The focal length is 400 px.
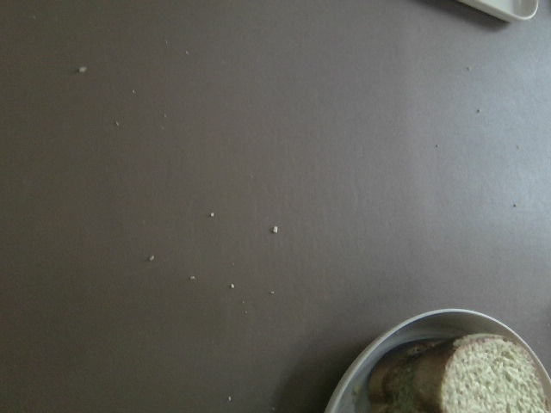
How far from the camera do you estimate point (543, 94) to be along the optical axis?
1.235ft

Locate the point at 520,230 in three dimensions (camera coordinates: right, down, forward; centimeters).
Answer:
(20.4, 1.8, 33.3)

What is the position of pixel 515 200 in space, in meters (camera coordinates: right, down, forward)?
(0.201, -0.007, 0.336)

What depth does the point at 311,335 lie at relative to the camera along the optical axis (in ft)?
0.804

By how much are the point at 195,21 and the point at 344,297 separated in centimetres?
20.0

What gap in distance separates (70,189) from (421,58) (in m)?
0.275

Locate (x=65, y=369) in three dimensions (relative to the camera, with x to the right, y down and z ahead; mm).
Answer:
(-102, 78, 194)

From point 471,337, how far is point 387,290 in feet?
0.186

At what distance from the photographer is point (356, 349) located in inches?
10.05

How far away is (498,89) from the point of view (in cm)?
35.2

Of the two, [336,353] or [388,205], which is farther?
[388,205]

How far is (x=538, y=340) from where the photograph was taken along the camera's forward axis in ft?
1.044

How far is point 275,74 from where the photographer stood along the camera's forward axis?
0.267 meters

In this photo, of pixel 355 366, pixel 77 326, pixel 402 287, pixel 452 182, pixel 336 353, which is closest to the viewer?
pixel 77 326

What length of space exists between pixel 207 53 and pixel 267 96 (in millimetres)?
46

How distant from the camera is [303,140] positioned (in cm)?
26.7

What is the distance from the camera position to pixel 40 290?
196 millimetres

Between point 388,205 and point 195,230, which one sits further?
point 388,205

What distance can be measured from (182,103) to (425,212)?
0.188m

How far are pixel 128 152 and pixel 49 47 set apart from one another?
0.070 metres

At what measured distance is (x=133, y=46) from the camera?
0.234 meters

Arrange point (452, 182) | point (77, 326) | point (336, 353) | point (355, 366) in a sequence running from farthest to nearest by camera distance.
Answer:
point (452, 182)
point (336, 353)
point (355, 366)
point (77, 326)

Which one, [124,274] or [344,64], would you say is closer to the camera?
[124,274]
